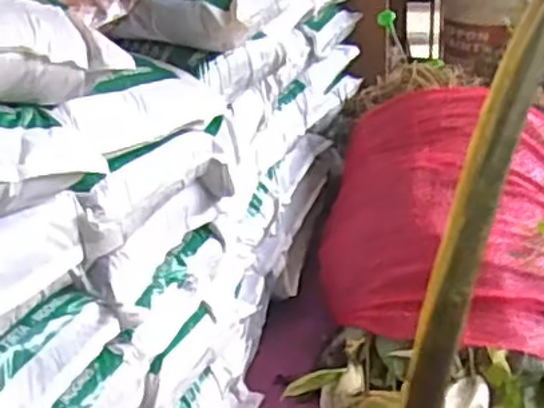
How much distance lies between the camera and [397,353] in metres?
1.18

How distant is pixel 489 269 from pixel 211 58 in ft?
1.77

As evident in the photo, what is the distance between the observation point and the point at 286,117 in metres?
1.42

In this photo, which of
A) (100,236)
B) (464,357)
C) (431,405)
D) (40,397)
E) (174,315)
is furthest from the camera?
(464,357)

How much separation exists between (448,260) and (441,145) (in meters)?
1.11

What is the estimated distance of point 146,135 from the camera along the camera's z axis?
854mm

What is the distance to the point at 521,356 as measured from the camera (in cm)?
114.6

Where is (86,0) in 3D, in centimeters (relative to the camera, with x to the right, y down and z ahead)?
(-21.1, -23.0, 89.6)

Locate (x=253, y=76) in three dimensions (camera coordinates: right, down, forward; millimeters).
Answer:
(-27, -186, 1156)

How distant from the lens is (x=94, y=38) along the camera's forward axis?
74.7cm

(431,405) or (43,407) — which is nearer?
(431,405)

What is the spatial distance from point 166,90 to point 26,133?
285 millimetres

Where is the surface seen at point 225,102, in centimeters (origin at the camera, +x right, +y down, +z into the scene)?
(-6.3, -13.8, 107.2)

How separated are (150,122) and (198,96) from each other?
0.470ft

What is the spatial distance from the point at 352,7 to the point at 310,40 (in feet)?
0.83

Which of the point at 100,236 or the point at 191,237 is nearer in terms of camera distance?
the point at 100,236

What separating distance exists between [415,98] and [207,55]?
511 mm

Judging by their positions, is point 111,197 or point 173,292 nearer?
point 111,197

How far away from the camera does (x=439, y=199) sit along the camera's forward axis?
123.7 cm

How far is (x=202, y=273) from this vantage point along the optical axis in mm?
1047

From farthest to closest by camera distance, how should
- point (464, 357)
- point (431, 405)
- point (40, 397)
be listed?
point (464, 357) → point (40, 397) → point (431, 405)

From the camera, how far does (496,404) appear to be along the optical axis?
112.1 centimetres

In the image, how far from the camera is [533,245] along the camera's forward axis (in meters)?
1.23
